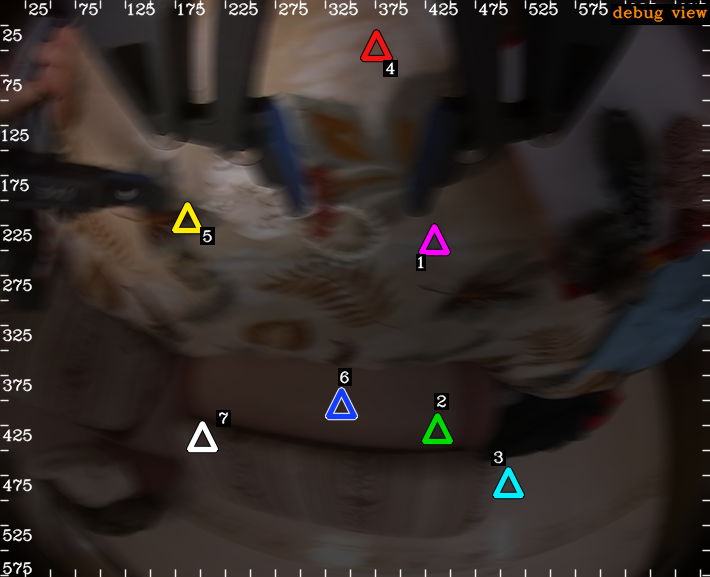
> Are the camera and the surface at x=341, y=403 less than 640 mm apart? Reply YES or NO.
YES
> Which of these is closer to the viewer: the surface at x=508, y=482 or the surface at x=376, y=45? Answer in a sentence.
Of the surface at x=508, y=482 and the surface at x=376, y=45, the camera is closer to the surface at x=376, y=45.
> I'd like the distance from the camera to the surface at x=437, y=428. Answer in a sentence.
Relative to the camera, the surface at x=437, y=428 sits at a depth of 469 mm.
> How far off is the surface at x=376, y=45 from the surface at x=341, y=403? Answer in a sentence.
Going straight from the surface at x=341, y=403 to the surface at x=376, y=45 covers 558 mm.
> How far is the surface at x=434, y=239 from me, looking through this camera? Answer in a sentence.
The range from the camera to the surface at x=434, y=239 is 231 mm.
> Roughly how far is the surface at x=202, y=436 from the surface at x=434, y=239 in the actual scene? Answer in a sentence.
The surface at x=202, y=436 and the surface at x=434, y=239 sit about 621 mm from each other.
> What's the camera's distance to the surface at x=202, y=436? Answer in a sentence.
From the lens, the surface at x=202, y=436 is about 472 mm away.
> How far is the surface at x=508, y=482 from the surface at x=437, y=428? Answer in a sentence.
The direct distance between the surface at x=508, y=482 and the surface at x=437, y=428 works out to 421 mm.
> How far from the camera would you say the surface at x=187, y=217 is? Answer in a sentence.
Measured from the camera, the surface at x=187, y=217 is 241 mm away.
